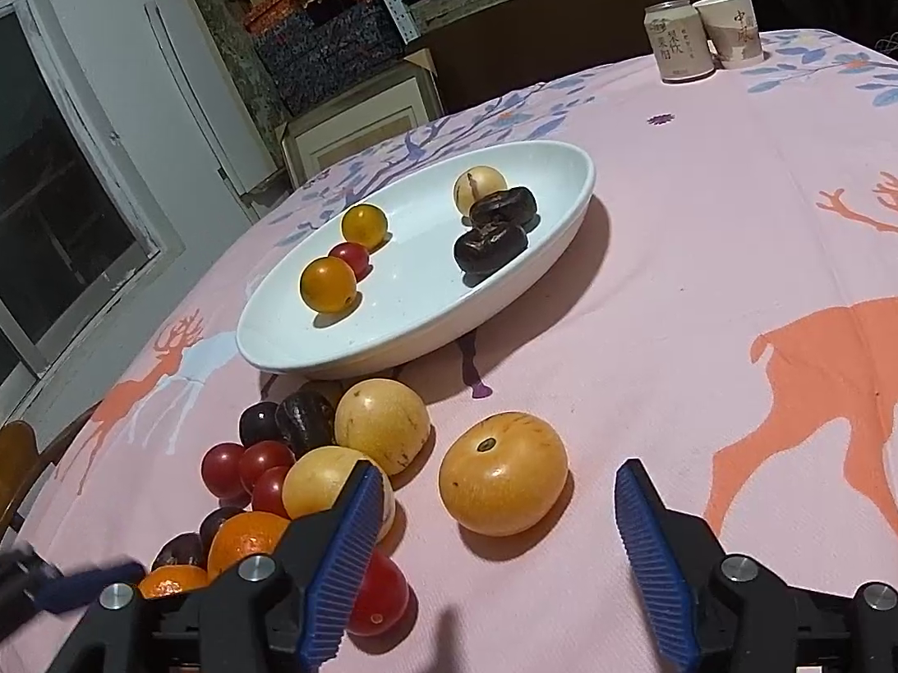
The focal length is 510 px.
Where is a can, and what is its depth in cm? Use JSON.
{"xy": [673, 25], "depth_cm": 44.2}
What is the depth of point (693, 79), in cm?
47.5
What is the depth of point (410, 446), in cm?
19.8
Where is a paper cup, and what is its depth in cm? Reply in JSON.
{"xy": [728, 15], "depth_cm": 42.1}
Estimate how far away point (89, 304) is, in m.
1.11
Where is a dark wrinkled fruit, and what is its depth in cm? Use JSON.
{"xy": [481, 252], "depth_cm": 26.6}
